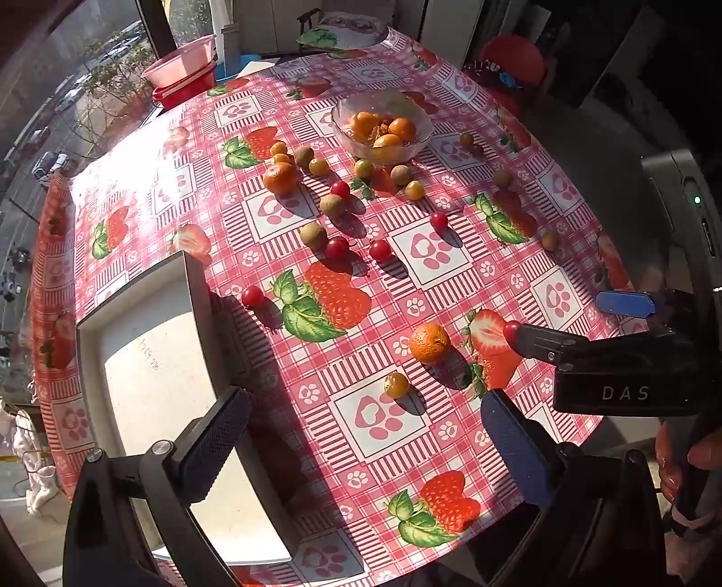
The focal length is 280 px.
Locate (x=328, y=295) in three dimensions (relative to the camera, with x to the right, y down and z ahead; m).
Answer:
(-0.034, -0.013, 0.268)

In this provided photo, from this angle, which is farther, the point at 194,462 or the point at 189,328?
the point at 189,328

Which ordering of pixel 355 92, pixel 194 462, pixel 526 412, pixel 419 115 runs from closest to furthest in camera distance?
pixel 194 462 < pixel 526 412 < pixel 419 115 < pixel 355 92

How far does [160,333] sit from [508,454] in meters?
0.296

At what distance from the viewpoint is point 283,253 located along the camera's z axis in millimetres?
276

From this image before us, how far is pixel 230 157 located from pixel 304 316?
9.92 inches

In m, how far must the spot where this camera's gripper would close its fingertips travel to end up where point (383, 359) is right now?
0.127

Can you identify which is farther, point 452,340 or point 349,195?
point 349,195

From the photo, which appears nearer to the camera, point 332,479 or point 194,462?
point 194,462

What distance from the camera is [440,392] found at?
0.250 metres

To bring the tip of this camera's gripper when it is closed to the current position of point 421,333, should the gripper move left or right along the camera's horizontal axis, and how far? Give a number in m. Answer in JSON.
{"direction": "right", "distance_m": 0.050}

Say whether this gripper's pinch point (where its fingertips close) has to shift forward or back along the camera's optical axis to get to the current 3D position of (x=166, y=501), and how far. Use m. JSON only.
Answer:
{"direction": "back", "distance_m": 0.086}

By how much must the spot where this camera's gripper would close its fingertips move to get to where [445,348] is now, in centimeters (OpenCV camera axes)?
(7.1, 0.0, 10.3)

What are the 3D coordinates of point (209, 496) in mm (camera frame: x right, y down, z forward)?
(-154, 188, 200)

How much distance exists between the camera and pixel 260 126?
32.7cm

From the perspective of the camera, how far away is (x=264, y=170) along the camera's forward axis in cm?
30.4

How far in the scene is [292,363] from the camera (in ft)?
0.816

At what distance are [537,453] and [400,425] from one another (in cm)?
18.9

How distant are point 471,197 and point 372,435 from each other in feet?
0.966

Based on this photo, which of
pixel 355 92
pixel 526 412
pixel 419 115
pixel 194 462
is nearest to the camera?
pixel 194 462

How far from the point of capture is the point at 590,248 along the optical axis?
0.942ft

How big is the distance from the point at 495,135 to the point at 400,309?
0.325 metres

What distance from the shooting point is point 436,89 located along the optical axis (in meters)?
0.366

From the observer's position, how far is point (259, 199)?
29.3 centimetres

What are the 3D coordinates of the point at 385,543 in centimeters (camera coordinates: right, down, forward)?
(2.1, 23.6, 20.5)

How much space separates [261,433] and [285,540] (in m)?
0.105

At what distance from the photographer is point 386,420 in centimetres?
24.1
